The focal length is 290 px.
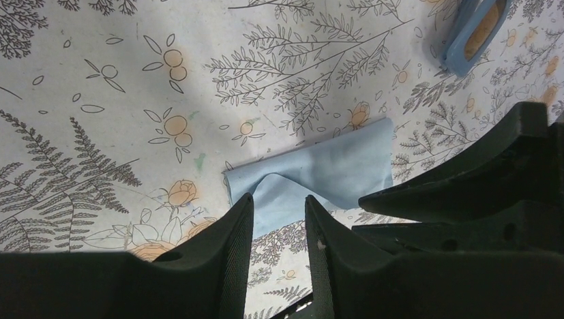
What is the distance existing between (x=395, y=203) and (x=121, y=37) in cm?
18.6

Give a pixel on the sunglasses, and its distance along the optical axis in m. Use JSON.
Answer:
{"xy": [475, 31], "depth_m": 0.221}

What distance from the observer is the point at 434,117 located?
0.262 meters

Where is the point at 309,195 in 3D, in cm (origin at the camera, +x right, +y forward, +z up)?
(1.4, 14.4, -1.8)

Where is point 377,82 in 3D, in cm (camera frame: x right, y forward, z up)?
(7.2, 22.1, 5.8)

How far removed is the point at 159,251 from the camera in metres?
0.193

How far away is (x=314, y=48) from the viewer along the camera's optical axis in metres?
0.189

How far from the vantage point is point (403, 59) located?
224 mm

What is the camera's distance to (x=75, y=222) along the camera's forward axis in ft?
0.538

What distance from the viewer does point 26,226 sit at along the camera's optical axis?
0.154 m

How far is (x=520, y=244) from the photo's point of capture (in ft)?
0.323

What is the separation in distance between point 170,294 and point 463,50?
247 mm

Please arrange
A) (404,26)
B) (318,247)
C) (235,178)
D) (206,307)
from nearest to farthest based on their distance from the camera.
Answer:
1. (206,307)
2. (318,247)
3. (235,178)
4. (404,26)

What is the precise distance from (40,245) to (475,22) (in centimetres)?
30.8

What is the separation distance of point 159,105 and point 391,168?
19.7 cm

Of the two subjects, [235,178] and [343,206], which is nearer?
[235,178]

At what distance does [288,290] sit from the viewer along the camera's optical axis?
0.261 metres

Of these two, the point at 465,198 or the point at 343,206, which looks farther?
the point at 343,206
